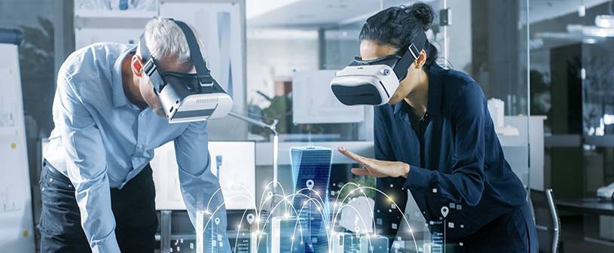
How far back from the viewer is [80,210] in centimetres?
228

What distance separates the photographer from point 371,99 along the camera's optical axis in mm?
2117

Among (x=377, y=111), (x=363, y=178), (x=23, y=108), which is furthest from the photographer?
(x=23, y=108)

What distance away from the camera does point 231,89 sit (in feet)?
14.3

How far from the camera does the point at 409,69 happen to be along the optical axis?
7.35 ft

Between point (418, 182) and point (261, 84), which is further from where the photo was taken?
point (261, 84)

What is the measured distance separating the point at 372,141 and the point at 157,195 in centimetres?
134

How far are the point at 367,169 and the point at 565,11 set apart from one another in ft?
22.1

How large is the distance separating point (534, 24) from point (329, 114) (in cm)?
463

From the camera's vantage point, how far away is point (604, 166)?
767 cm

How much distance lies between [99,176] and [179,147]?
0.33 m

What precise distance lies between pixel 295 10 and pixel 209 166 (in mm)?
3190

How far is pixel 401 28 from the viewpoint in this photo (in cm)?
219

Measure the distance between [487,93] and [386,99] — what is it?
3679 mm

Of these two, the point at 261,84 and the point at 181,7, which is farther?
the point at 261,84

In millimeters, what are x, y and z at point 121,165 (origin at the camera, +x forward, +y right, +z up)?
(2536, -635, -133)

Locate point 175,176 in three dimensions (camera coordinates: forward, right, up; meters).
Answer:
(3.81, -0.68, -0.26)

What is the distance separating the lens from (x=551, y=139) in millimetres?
8058

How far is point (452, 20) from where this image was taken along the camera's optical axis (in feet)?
17.0

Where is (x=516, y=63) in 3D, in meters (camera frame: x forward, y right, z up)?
(6.16, 1.74, 0.52)

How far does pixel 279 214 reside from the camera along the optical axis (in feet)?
7.20

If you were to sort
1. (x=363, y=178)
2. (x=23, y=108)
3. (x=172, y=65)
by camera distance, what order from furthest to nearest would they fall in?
(x=23, y=108)
(x=363, y=178)
(x=172, y=65)
